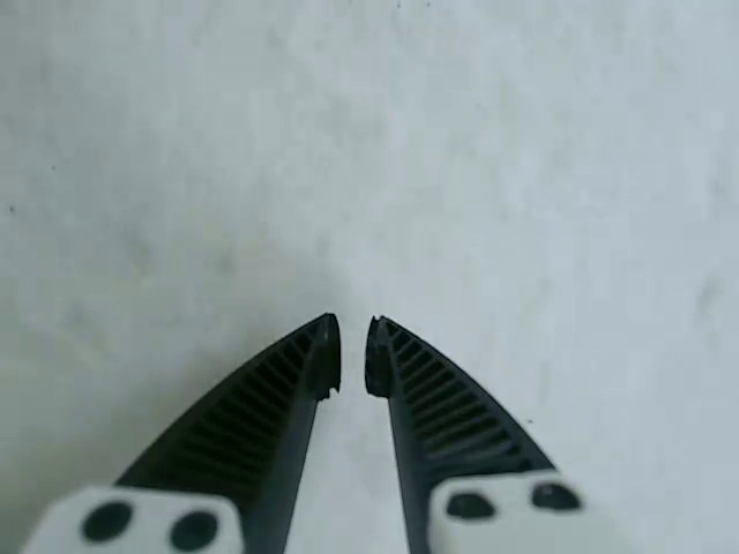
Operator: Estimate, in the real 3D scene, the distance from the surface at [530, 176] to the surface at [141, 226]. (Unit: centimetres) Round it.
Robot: My estimate is 12 cm.
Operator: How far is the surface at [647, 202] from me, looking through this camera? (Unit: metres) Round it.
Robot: Approximately 0.18 m.
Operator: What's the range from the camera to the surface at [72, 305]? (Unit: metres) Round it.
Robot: I'd say 0.14 m.
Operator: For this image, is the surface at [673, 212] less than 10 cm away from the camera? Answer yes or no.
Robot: No.
